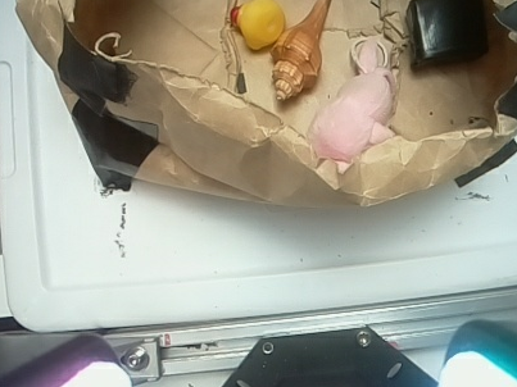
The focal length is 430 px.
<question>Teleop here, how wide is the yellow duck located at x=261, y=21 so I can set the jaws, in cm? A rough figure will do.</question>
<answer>3</answer>
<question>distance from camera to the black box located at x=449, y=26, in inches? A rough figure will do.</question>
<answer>10</answer>
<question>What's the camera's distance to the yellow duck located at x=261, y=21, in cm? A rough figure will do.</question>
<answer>28</answer>
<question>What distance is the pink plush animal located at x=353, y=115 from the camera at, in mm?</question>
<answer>255</answer>
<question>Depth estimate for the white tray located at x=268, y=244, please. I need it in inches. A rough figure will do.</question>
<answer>12</answer>
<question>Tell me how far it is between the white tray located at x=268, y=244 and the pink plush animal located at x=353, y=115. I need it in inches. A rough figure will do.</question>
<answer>4</answer>
